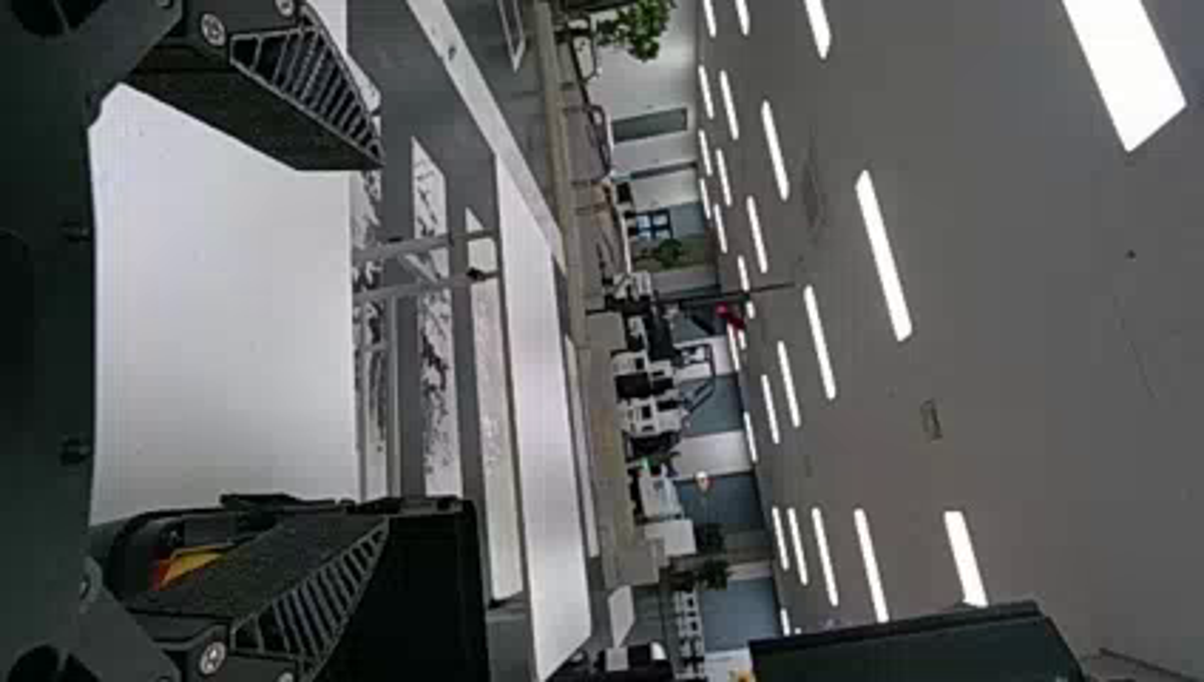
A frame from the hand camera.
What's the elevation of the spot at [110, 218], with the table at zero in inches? Its height is 0.0 inches.
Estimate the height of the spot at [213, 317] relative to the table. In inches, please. Its height is 0.0 inches.
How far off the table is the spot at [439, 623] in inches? It's 4.6 inches up.
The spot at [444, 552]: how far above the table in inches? Its height is 4.9 inches.
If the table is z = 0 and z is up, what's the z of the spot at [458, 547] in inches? It's 5.4 inches up.
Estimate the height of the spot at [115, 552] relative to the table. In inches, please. Its height is 5.2 inches.
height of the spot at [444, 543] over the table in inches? It's 4.9 inches up.
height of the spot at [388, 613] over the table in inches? It's 2.7 inches up.
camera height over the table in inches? The camera is at 13.9 inches.
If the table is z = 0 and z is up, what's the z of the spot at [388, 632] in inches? Its height is 2.7 inches.
